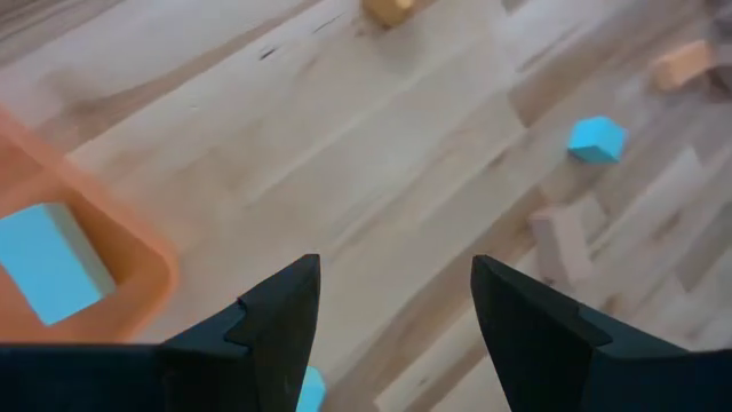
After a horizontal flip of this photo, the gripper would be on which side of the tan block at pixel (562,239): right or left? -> right
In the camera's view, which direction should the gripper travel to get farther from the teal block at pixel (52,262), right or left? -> right
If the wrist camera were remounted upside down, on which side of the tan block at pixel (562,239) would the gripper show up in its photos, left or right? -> right
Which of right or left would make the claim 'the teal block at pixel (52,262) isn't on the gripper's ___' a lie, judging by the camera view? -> left
